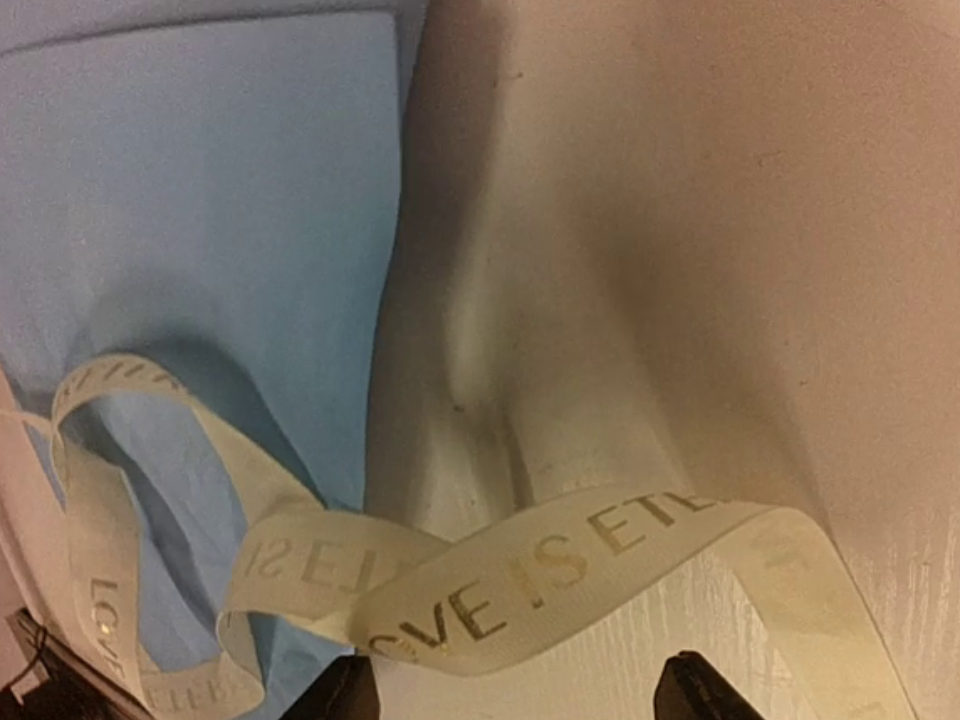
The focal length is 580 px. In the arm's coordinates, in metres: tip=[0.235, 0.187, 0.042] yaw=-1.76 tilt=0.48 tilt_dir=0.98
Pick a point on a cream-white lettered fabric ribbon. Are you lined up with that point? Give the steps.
Cream-white lettered fabric ribbon: at (469, 606)
Going straight down, the gripper lands at: (607, 559)
Error right in the picture: about -0.008 m
Error up in the picture: about 0.018 m (measured in the arm's xy plane; from this camera angle, the point appears below the landing spot)
Picture right, in the arm's axes = (cos(yaw), sin(yaw)) = (cos(-1.76), sin(-1.76)) = (-0.188, -0.982)
Picture up, in the arm's axes = (-sin(yaw), cos(yaw)) = (0.982, -0.188)
Move = error right * picture right + error up * picture up = -0.008 * (-0.188, -0.982) + 0.018 * (0.982, -0.188) = (0.019, 0.004) m
New position = tip + move = (0.235, 0.187) + (0.019, 0.004) = (0.254, 0.191) m
Distance to move = sqrt(0.019^2 + 0.004^2) = 0.019 m
Lined up (within 0.02 m)? 0.019 < 0.02, so yes
